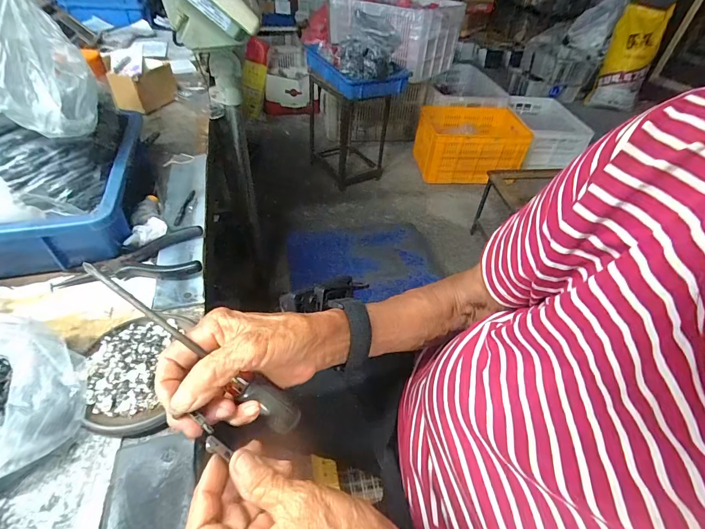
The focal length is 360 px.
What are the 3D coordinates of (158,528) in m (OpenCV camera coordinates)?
(-0.131, 0.178, 0.239)

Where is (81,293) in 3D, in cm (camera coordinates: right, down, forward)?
(-29.4, 3.1, 38.6)

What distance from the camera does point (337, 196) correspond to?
1.67m

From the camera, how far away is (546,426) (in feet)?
0.74

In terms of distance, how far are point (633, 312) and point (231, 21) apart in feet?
2.14

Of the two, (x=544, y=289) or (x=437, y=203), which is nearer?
(x=544, y=289)

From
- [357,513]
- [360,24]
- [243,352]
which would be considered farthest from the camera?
[360,24]

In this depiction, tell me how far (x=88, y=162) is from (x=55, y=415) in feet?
0.99

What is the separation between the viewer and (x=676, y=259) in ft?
0.56

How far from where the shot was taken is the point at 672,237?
0.17 meters

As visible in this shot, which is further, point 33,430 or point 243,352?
point 33,430

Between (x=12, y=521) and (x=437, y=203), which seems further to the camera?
(x=437, y=203)

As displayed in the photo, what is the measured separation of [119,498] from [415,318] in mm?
265

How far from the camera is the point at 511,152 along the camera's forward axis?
1.65 metres

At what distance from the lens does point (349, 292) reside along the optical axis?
1129 millimetres

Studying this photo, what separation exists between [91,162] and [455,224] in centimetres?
136.4

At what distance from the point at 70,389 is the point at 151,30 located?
1.25 m

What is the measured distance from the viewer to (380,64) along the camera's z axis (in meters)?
1.26

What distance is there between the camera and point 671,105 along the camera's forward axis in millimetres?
194

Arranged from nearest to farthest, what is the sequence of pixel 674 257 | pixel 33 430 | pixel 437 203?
pixel 674 257 → pixel 33 430 → pixel 437 203

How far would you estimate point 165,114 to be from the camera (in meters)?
0.72

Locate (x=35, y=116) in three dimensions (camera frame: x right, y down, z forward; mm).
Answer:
(-322, -150, 360)

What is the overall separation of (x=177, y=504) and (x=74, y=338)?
0.20 metres
